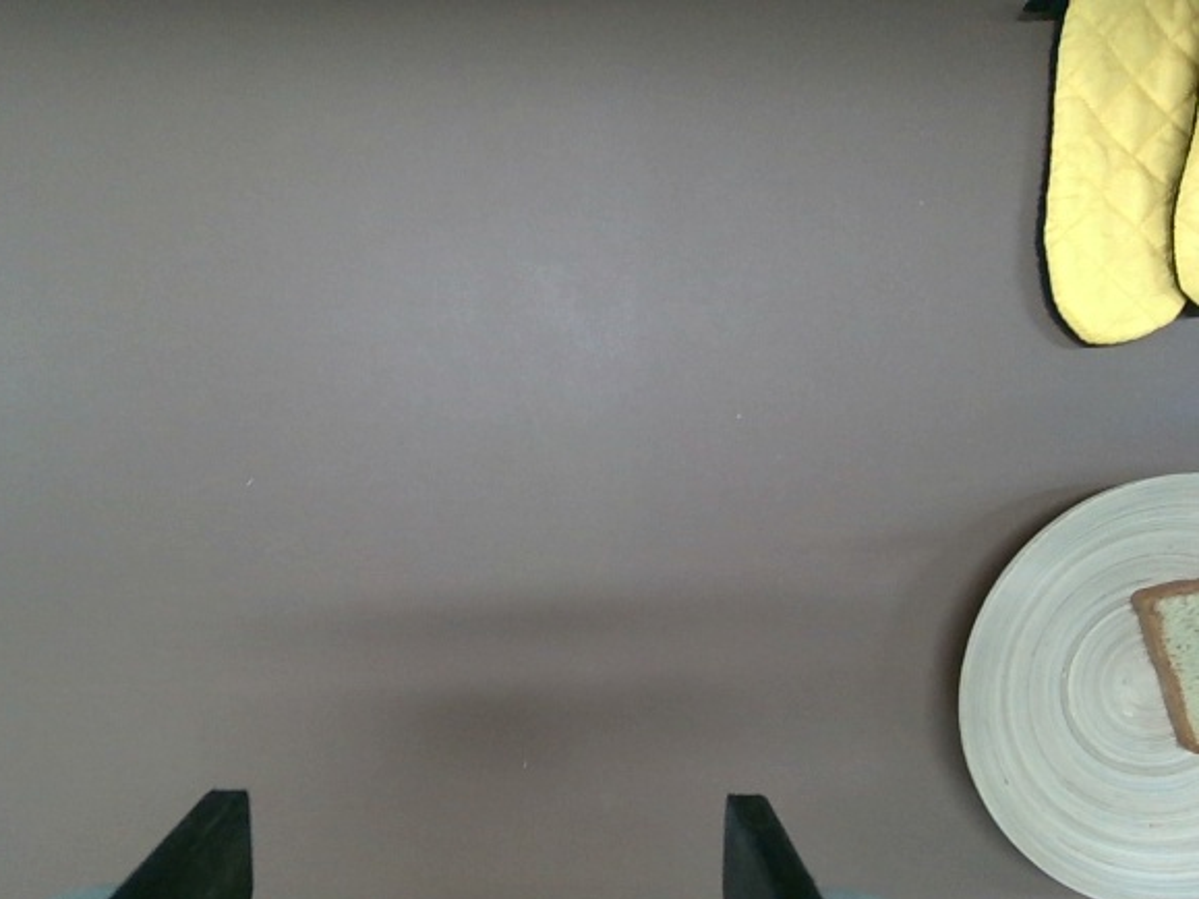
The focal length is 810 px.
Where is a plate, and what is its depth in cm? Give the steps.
Position in the image: (1081, 767)
Endpoints: (1078, 504), (1078, 891)
Apparent span = 891 - 504 = 387 px
Real span ~ 27.0 cm
Depth = focal length * real span / apparent span = 810 * 27.0 / 387 = 56.5 cm
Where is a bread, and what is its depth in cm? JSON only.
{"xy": [1168, 605], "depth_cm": 53.9}
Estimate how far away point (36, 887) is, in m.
0.590
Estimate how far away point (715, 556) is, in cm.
55.7
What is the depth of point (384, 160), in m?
0.540
